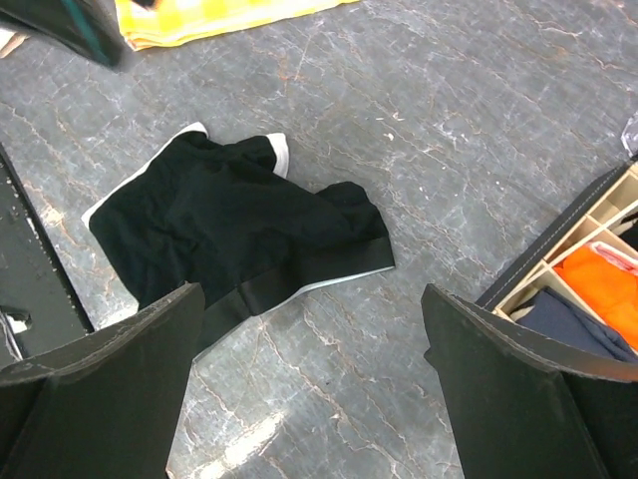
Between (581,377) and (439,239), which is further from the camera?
(439,239)

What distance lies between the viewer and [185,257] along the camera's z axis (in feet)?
1.237

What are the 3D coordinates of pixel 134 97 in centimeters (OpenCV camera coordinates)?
(-20.3, -15.8, 42.8)

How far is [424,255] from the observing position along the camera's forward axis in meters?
0.376

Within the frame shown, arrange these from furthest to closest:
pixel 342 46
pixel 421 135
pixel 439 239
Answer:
1. pixel 342 46
2. pixel 421 135
3. pixel 439 239

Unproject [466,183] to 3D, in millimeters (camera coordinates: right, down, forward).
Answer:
(150, -58, 391)

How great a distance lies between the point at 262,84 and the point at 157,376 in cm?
38.1

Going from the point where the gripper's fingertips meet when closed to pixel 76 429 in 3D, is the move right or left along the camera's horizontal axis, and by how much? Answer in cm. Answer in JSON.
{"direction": "left", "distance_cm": 4.3}

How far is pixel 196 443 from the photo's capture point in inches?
13.56

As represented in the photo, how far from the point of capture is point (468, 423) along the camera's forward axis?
4.24 inches

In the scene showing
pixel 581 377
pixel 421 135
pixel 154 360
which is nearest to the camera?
pixel 581 377

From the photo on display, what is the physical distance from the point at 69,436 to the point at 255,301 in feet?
0.828

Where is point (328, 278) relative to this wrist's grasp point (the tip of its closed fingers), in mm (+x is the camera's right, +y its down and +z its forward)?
(13, 16, 220)

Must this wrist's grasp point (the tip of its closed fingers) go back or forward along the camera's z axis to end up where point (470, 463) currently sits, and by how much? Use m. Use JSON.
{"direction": "back", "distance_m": 0.042}

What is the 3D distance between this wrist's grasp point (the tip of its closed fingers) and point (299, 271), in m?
0.206

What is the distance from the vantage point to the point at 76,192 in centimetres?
40.5

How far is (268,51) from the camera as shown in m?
0.435

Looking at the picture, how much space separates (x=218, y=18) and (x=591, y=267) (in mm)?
454

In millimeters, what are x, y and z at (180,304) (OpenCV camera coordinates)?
(-45, 21, 127)

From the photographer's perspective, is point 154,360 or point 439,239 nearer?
point 154,360

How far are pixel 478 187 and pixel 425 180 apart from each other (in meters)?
0.054

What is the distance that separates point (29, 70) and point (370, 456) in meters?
0.546

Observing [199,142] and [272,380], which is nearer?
[272,380]

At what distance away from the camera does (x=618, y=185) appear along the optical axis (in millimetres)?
347

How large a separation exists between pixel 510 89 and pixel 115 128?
428 mm

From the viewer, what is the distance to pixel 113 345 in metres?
0.089

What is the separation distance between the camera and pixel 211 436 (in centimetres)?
34.5
